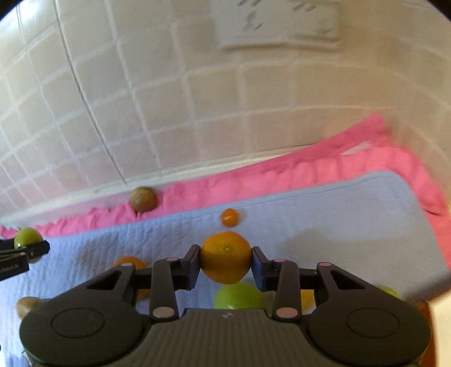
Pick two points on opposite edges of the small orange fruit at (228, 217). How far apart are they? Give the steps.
Real size ≈ 2.4 cm
Opposite edges: (221, 217), (239, 217)
Size in the image = 239 - 221 = 18 px
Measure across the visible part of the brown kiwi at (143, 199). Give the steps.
Real size ≈ 4.1 cm
Opposite edges: (140, 187), (148, 212)
Size in the image = √((148 - 140)² + (212 - 187)²) = 26 px
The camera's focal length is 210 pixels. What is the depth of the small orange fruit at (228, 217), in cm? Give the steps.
Depth = focal length × real size / size in the image = 210 × 2.4 / 18 = 28.0 cm
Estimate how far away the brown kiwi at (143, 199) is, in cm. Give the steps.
Depth = focal length × real size / size in the image = 210 × 4.1 / 26 = 33.1 cm
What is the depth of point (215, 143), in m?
0.312
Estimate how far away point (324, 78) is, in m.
0.245
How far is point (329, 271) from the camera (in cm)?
8.0
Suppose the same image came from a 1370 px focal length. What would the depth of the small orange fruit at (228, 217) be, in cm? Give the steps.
Depth = focal length × real size / size in the image = 1370 × 2.4 / 18 = 182.7 cm
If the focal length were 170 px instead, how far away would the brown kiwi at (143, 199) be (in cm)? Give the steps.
Depth = focal length × real size / size in the image = 170 × 4.1 / 26 = 26.8 cm
